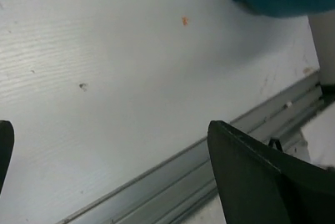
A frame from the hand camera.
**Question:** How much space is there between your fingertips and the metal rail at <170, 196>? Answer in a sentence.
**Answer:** The metal rail at <170, 196> is located 0.263 m from the end effector's fingertips.

